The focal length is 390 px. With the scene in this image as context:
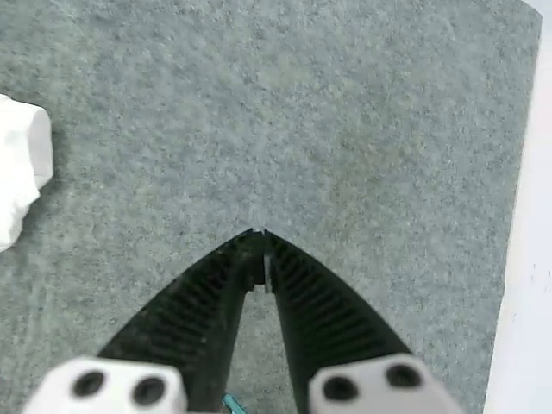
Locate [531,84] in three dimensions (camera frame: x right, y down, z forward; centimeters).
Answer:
(27.5, -12.4, 41.3)

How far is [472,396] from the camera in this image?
1.269 ft

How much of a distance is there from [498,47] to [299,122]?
0.241 m

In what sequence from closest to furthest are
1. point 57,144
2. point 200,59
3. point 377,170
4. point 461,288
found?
point 57,144
point 200,59
point 377,170
point 461,288

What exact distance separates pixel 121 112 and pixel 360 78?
19.5 cm

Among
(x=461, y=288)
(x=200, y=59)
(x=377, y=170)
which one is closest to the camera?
(x=200, y=59)

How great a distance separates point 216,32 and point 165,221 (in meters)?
0.141

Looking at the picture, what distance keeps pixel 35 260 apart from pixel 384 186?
269 mm

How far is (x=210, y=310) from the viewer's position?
0.097 m

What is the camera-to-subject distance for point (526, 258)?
39.8cm

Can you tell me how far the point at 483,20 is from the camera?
0.388m

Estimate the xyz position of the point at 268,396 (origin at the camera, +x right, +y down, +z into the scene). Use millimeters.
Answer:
(-2, 151, 305)

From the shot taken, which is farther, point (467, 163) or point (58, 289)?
point (467, 163)

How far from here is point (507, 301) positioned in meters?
0.399

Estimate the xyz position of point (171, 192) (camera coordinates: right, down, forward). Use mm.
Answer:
(-70, -6, 271)

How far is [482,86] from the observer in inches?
15.25

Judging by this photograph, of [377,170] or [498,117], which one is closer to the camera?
[377,170]

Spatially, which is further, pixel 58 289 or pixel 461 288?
pixel 461 288

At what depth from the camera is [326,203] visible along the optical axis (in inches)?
12.65

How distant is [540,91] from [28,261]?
1.607 feet

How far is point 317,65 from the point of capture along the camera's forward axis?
31.8 cm

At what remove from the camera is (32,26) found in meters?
0.238

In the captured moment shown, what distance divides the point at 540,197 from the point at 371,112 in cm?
21.2
